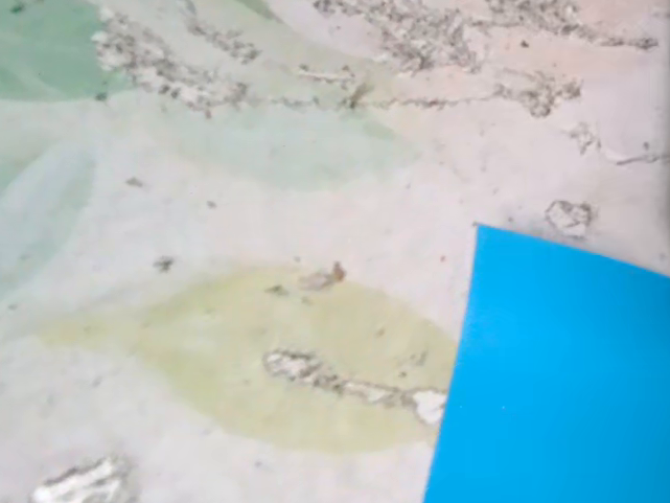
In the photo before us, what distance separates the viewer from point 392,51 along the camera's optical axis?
13.7 centimetres

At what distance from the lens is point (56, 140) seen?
140mm

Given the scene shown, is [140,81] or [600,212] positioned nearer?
[600,212]

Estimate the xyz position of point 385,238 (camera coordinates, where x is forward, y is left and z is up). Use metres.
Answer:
(0.123, -0.009, 0.002)

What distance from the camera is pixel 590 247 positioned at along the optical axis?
116 millimetres

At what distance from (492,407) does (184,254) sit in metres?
0.054

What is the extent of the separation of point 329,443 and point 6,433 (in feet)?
0.141

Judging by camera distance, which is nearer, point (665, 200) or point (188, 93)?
point (665, 200)

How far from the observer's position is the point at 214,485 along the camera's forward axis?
114mm

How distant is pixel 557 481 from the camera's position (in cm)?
10.4

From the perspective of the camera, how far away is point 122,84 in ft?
0.466

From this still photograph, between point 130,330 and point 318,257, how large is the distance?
0.028 metres

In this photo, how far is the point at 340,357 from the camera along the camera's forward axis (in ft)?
0.385

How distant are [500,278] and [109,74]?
0.076 metres

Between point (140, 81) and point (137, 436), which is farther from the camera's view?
point (140, 81)

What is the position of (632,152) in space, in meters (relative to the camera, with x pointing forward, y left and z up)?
(0.121, -0.053, 0.017)

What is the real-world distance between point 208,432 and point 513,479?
0.044 meters

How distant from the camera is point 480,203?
12.3cm

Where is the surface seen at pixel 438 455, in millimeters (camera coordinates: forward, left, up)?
(109, -16, -28)

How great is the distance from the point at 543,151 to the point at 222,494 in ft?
0.229

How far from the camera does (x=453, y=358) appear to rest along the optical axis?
114mm
